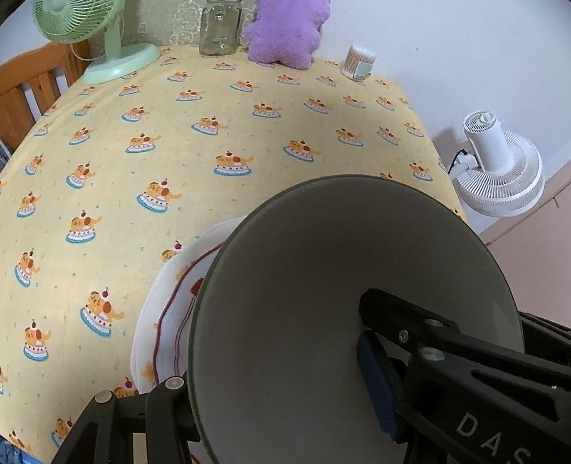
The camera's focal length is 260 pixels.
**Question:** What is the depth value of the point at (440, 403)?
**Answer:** The point at (440, 403) sits about 4.1cm away.

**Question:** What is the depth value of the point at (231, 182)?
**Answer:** The point at (231, 182) sits about 24.3cm away.

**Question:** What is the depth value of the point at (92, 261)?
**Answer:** The point at (92, 261) sits about 17.5cm away.

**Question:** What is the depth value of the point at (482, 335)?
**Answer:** The point at (482, 335) sits about 8.4cm away.

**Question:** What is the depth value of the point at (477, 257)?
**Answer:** The point at (477, 257) sits about 8.9cm away.

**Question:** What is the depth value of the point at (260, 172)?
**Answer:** The point at (260, 172) sits about 25.6cm away.

